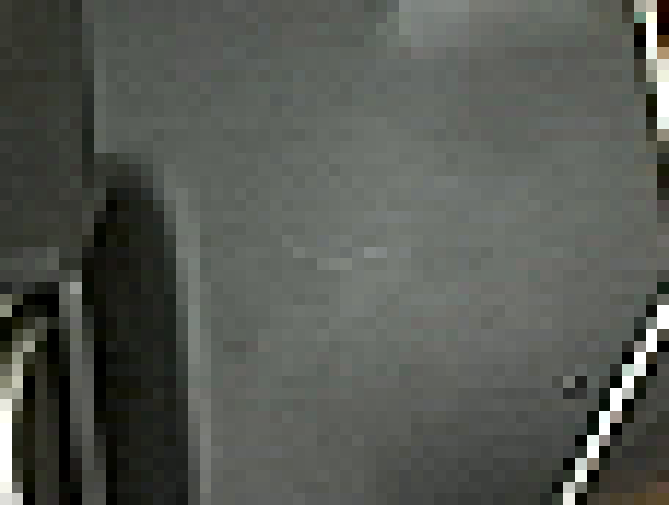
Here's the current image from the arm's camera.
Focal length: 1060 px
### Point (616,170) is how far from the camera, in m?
0.434 meters

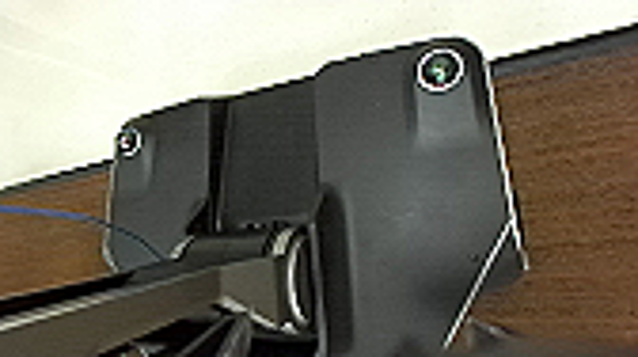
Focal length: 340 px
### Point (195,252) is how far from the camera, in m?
0.414 meters

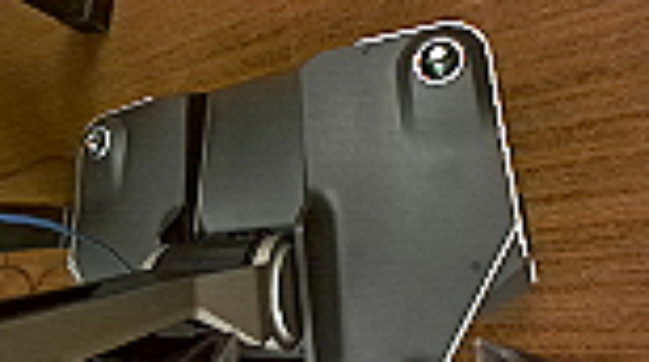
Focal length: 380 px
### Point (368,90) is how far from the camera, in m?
0.475 meters

